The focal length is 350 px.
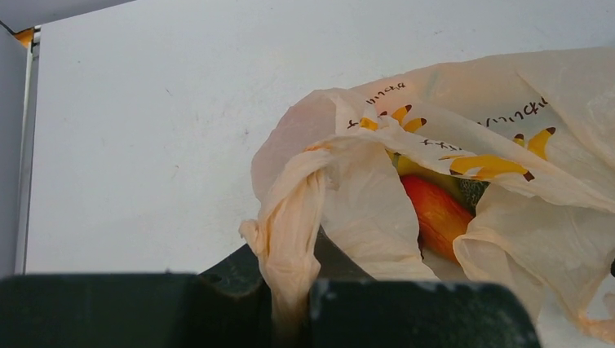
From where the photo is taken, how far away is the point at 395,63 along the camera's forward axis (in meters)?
0.467

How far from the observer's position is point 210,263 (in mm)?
398

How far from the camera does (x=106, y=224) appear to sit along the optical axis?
429 millimetres

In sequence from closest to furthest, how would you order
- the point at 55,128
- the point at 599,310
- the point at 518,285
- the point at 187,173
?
the point at 518,285 < the point at 599,310 < the point at 187,173 < the point at 55,128

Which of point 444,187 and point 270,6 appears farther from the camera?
point 270,6

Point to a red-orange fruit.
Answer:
(436, 213)

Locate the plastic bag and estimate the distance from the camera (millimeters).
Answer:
[538,103], 256 millimeters

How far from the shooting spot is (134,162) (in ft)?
1.496

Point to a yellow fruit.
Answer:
(408, 166)

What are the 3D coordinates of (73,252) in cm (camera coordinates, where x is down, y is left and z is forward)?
(9.4, 27.9, 42.1)

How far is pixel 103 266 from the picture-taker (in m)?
0.411

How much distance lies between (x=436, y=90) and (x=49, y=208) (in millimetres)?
477

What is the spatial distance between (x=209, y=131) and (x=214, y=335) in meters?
0.439

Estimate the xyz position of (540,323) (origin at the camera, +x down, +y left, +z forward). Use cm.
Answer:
(14.7, -22.8, 33.9)

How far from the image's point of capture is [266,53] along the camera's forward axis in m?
0.496

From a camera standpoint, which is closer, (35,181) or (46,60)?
(35,181)

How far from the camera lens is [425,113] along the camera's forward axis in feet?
0.972

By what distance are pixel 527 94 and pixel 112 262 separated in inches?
17.79

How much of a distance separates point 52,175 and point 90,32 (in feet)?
0.783

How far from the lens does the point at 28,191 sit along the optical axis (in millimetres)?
463
